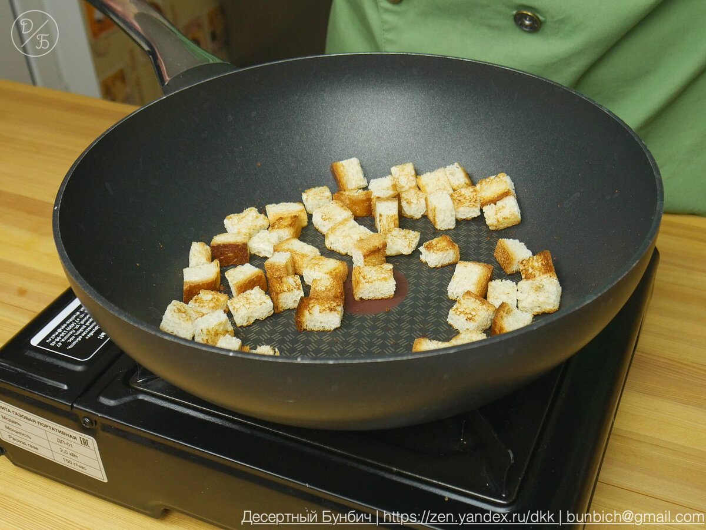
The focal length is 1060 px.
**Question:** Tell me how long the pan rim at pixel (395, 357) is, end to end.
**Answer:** ~24.1 cm.

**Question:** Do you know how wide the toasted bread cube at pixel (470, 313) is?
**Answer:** ~2.0 cm.

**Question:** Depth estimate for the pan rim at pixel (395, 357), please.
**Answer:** ~39.8 cm.

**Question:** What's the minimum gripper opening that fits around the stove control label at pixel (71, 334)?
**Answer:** ~3.6 cm.

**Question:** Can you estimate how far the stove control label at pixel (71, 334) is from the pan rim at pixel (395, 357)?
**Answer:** ~20.1 cm.

